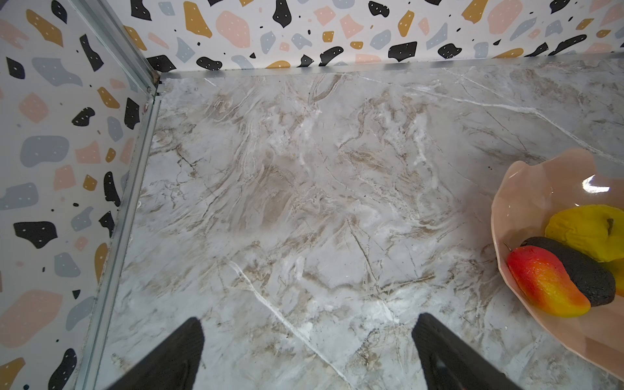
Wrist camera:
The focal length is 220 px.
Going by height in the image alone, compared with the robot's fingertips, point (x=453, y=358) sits lower.
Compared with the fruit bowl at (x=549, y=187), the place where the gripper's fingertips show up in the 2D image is lower.
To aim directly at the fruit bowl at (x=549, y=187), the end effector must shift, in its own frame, down.
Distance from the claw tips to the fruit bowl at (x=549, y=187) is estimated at 413 millimetres.
